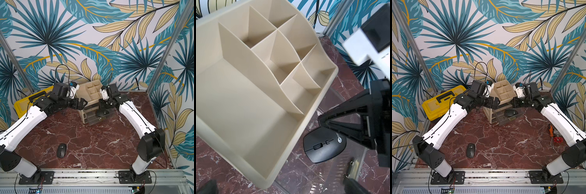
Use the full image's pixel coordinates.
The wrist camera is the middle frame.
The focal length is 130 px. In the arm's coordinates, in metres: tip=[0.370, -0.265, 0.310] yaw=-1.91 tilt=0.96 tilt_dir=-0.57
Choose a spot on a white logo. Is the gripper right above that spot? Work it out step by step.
White logo: at (339, 140)
Spot straight below the gripper: (268, 183)
Gap right in the picture ≈ 0.146 m
Gap up in the picture ≈ 0.063 m
Picture right, in the arm's axes = (cos(yaw), sin(yaw)) = (cos(-1.91), sin(-1.91)) = (-0.333, -0.943)
Picture up, in the arm's axes = (-sin(yaw), cos(yaw)) = (0.943, -0.333)
Move = gap right * picture right + gap up * picture up = 0.146 * (-0.333, -0.943) + 0.063 * (0.943, -0.333) = (0.011, -0.159) m
Goal = tip + move = (0.370, -0.265) + (0.011, -0.159) = (0.381, -0.424) m
Distance to move = sqrt(0.011^2 + (-0.159)^2) = 0.159 m
Lined up (within 0.02 m)? 0.159 >= 0.02, so no
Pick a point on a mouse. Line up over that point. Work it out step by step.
Mouse: at (320, 148)
Spot straight below the gripper: (268, 183)
Gap right in the picture ≈ 0.110 m
Gap up in the picture ≈ 0.048 m
Picture right, in the arm's axes = (cos(yaw), sin(yaw)) = (cos(-1.91), sin(-1.91)) = (-0.333, -0.943)
Picture up, in the arm's axes = (-sin(yaw), cos(yaw)) = (0.943, -0.333)
Move = gap right * picture right + gap up * picture up = 0.110 * (-0.333, -0.943) + 0.048 * (0.943, -0.333) = (0.009, -0.120) m
Goal = tip + move = (0.370, -0.265) + (0.009, -0.120) = (0.379, -0.385) m
Distance to move = sqrt(0.009^2 + (-0.120)^2) = 0.120 m
Lined up already (within 0.02 m)? 0.120 >= 0.02, so no
